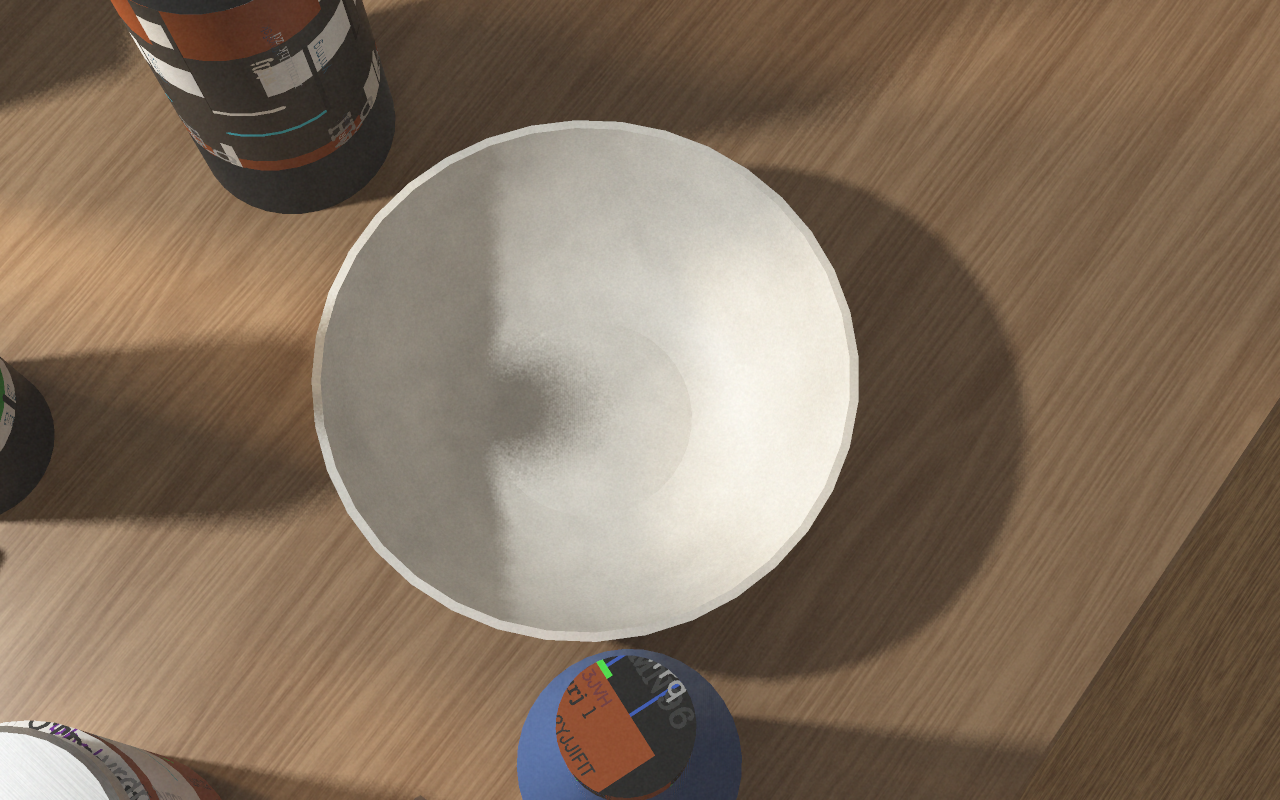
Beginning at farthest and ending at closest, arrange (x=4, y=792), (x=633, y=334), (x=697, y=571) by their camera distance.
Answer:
(x=633, y=334) → (x=697, y=571) → (x=4, y=792)

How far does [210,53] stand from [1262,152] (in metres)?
0.396

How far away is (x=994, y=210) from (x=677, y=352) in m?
0.135

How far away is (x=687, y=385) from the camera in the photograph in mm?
615

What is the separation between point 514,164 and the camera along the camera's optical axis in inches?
23.30

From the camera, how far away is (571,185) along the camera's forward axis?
1.981 ft

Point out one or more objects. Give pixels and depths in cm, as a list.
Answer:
- bottle (629, 733): 35.5 cm

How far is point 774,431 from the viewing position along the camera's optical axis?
59.2 centimetres

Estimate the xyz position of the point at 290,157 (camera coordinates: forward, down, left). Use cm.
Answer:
(59.3, -8.6, 12.4)

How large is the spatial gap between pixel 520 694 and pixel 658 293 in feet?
0.508

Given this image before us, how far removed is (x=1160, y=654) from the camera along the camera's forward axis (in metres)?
1.276

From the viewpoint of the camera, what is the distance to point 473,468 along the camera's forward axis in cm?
60.4

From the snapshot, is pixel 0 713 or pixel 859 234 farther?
pixel 859 234

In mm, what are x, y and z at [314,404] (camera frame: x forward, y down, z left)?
(553, 1, 108)

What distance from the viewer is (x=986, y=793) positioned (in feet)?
1.891

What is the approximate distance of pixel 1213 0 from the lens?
66.5 centimetres

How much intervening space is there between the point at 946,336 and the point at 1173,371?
85 mm
